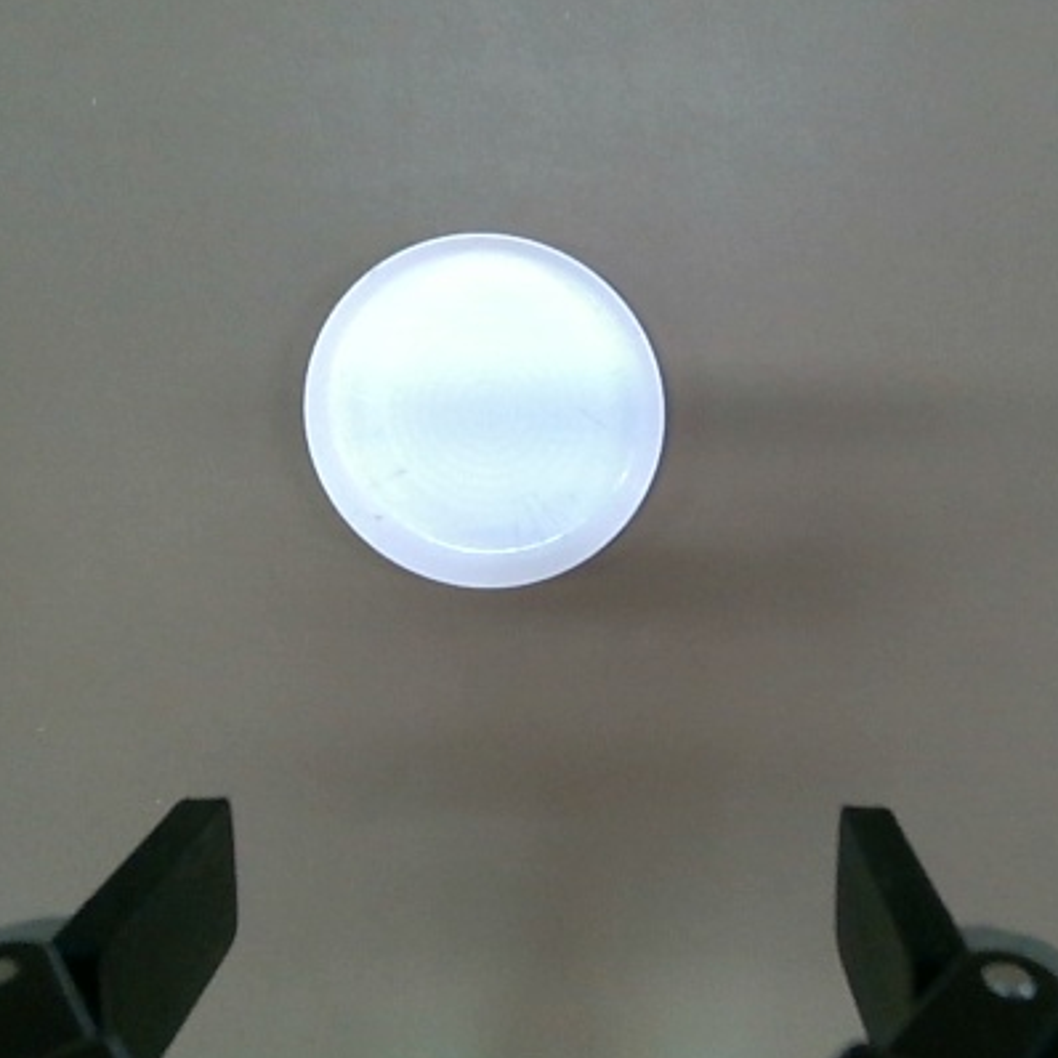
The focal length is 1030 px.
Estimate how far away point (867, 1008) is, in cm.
13.0
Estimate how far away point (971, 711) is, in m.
0.574
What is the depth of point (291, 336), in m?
0.536
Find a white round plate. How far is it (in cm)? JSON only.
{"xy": [485, 397], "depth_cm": 53.8}
